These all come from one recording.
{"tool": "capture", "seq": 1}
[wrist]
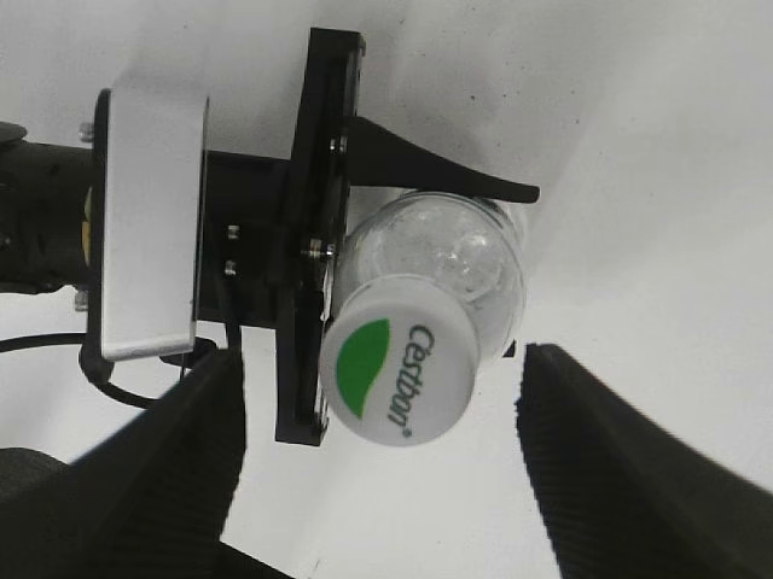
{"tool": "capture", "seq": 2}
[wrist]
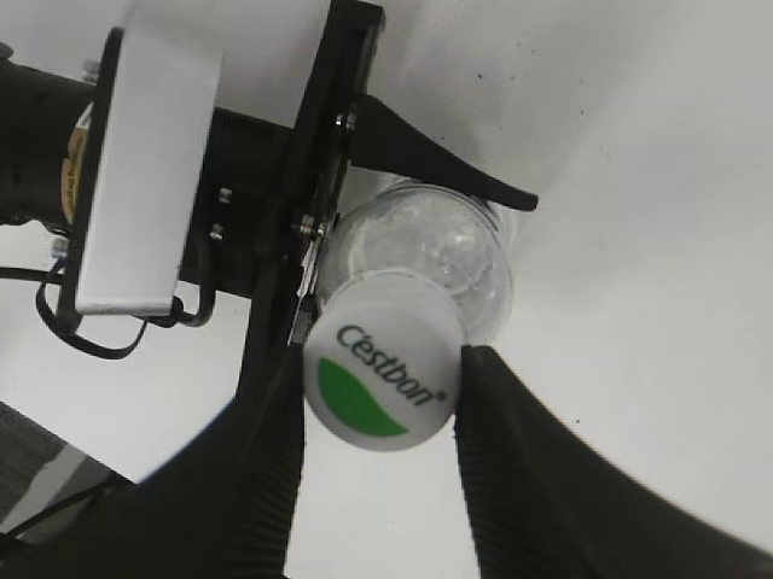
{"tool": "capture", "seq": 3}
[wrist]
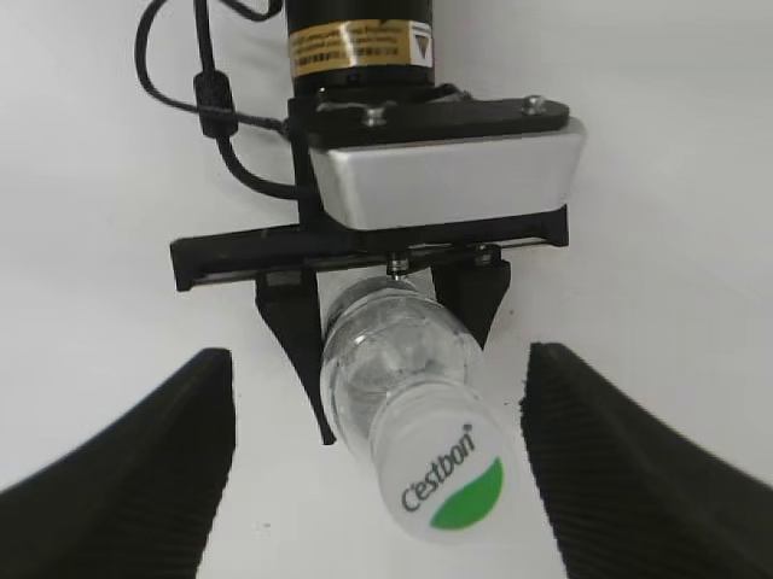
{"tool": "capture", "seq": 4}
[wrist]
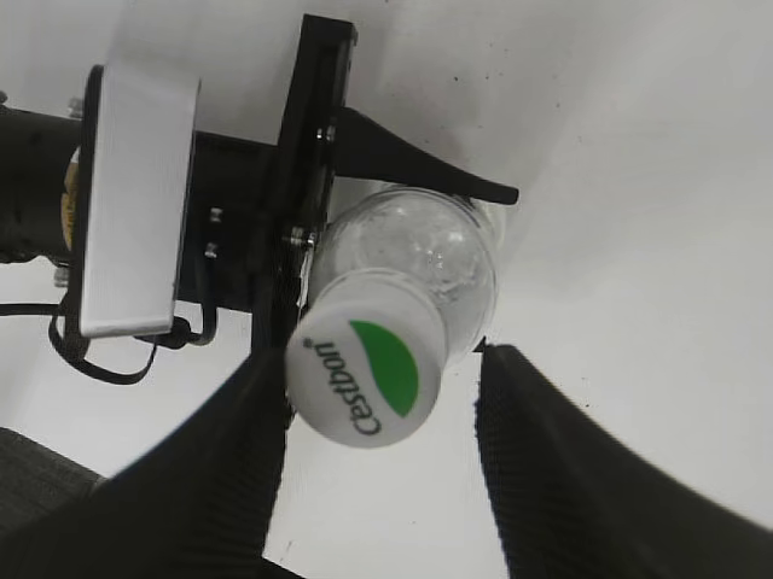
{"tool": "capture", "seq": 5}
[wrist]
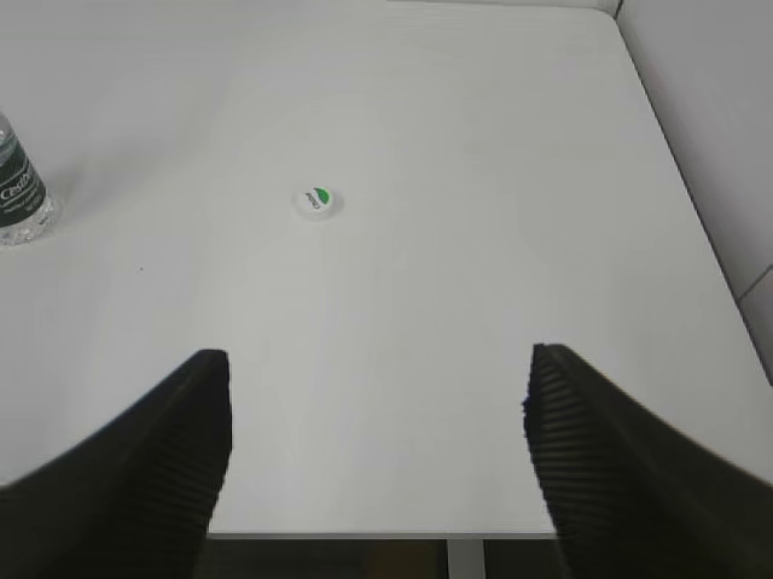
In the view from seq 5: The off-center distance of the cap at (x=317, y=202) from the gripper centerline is 4.9 cm to the left.
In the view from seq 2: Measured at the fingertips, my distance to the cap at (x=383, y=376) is 1.0 cm.
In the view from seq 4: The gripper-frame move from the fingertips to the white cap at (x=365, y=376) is 0.4 cm to the left, 0.7 cm up and 0.4 cm back.
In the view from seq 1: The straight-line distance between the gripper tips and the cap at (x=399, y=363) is 1.3 cm.
